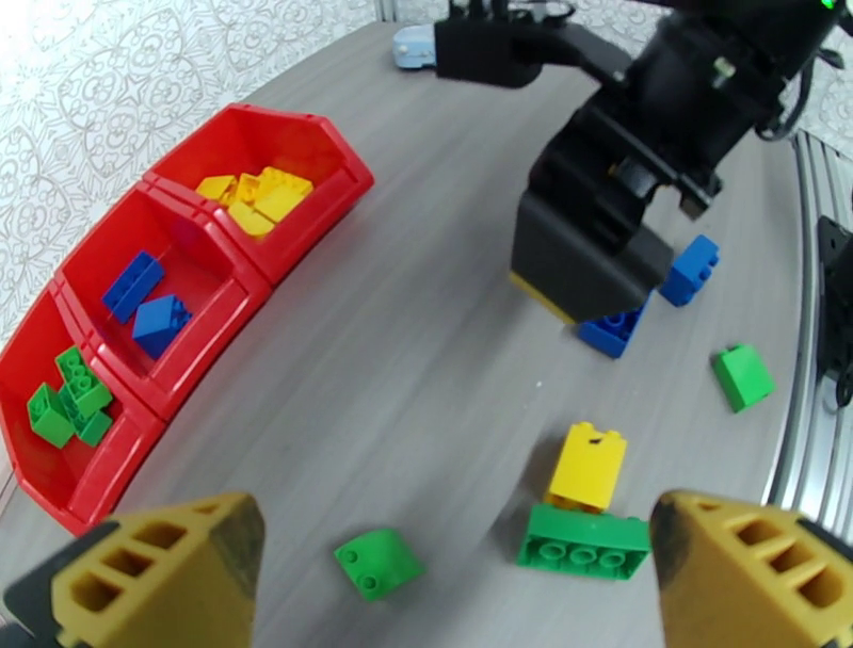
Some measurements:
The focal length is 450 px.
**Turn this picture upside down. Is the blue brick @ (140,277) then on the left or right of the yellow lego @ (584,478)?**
right

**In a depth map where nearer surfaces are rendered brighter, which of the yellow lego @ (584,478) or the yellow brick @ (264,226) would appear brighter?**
the yellow lego

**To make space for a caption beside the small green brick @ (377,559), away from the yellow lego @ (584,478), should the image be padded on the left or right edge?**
left

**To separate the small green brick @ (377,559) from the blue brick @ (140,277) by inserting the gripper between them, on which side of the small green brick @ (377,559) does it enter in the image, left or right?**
left

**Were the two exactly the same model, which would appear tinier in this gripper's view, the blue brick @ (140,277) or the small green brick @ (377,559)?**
the blue brick

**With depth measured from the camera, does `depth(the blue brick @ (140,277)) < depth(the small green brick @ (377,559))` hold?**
no

